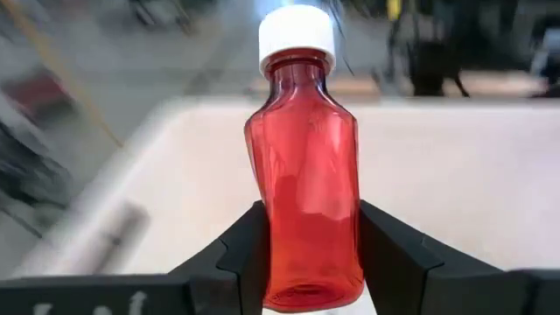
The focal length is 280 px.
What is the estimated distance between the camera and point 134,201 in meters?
0.231

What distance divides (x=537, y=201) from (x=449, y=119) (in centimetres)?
9.2

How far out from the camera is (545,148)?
8.32 inches

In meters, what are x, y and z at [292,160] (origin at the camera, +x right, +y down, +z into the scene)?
(0.003, 0.000, 0.087)

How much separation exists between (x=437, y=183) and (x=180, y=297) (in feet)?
0.853

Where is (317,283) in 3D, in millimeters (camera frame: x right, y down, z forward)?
(10, 36, 82)

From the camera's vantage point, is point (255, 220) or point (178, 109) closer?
point (255, 220)

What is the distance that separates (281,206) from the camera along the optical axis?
3.43 inches

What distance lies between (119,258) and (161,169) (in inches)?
3.19

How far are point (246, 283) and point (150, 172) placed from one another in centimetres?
21.1

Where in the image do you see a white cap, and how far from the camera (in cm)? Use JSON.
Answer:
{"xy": [297, 37], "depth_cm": 9.2}

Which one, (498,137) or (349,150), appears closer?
(349,150)

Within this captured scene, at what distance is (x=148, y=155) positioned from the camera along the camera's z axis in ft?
0.800

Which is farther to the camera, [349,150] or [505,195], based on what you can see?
[505,195]

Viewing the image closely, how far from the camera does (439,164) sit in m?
0.247

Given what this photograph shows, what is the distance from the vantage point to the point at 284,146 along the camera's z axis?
0.290 feet

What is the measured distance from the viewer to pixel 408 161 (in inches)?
10.09

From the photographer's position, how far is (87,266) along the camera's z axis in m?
0.191
